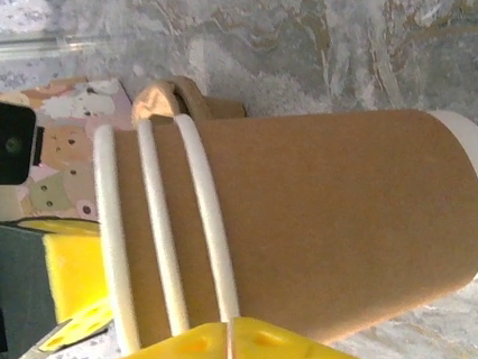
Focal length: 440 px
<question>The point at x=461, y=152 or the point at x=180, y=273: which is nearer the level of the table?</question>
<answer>point at x=461, y=152</answer>
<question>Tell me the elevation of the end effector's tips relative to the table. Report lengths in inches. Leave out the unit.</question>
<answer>4.7</answer>
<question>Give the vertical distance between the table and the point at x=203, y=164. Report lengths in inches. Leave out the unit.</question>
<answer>4.4</answer>
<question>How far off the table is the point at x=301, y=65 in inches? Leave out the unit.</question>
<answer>0.0</answer>
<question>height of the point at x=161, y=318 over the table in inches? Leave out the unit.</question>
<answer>5.1</answer>
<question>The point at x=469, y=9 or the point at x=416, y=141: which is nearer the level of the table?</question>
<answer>point at x=469, y=9</answer>
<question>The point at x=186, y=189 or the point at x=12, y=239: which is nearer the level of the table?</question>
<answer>point at x=186, y=189</answer>
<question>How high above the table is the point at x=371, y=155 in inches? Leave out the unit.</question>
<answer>2.4</answer>
